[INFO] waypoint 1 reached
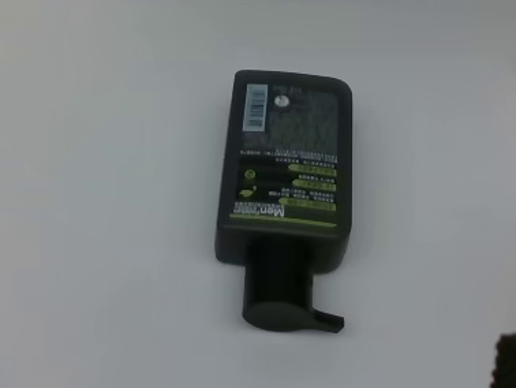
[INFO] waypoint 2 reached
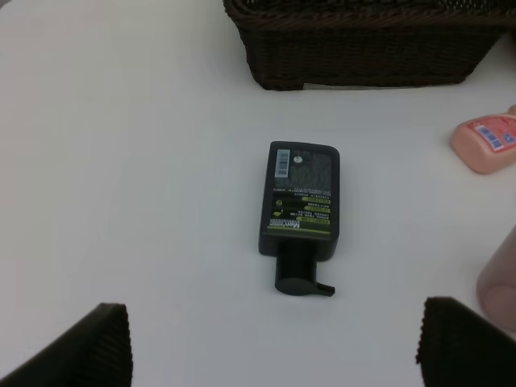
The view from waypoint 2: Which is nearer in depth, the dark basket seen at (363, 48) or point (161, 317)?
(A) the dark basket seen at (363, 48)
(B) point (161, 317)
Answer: B
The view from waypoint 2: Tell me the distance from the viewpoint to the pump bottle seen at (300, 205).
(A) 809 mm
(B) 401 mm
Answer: B
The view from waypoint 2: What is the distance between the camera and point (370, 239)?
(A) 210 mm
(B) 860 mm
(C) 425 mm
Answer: C
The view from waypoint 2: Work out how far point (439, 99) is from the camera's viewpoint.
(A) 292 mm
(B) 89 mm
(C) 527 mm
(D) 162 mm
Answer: C
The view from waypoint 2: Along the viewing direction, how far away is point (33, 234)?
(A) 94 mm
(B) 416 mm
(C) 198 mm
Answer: B
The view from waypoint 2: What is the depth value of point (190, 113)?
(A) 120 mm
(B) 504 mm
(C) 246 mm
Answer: B
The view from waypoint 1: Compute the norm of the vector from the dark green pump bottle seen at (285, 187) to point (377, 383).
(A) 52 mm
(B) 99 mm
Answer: B
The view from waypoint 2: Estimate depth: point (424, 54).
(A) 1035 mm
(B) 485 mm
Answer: B
